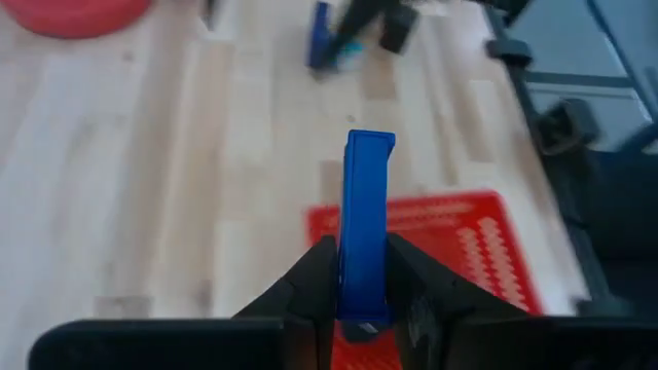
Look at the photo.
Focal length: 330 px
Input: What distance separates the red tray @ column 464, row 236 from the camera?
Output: 28.9 centimeters.
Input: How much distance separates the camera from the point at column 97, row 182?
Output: 27.7 centimeters.
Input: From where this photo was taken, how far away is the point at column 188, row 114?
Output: 31.6 centimeters.
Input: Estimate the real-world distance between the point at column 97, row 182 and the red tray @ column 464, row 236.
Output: 31.6 centimeters.
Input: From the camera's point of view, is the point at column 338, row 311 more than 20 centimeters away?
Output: Nope.
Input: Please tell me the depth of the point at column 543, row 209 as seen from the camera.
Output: 32.3 centimeters.
